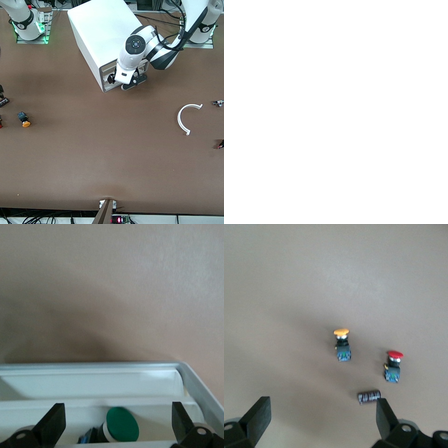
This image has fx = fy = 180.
Is the white drawer tray at (73,411) less than 0.08 metres away from the gripper tips or not? -> Yes.
Is the green-capped button at (123,425) less than 0.01 metres away from the gripper tips or not? -> No.
